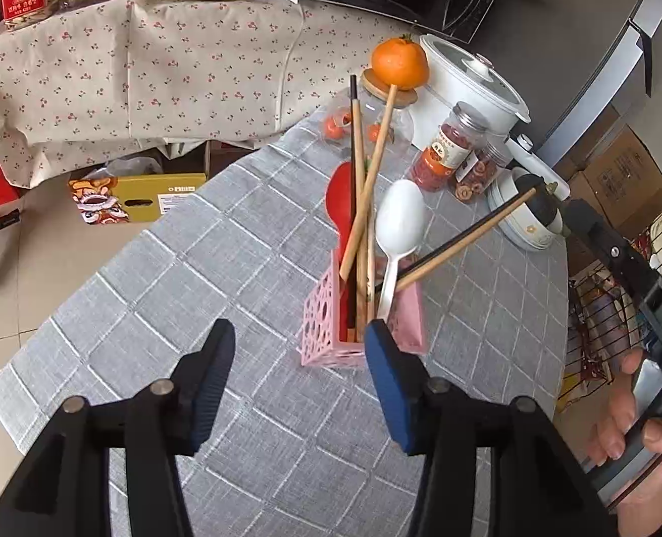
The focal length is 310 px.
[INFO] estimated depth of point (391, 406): 9 cm
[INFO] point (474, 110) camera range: 37 cm
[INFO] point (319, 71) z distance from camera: 53 cm
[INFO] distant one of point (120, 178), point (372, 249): point (120, 178)
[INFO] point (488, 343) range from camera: 37 cm
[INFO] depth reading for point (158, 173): 49 cm
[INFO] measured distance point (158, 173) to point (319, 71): 38 cm
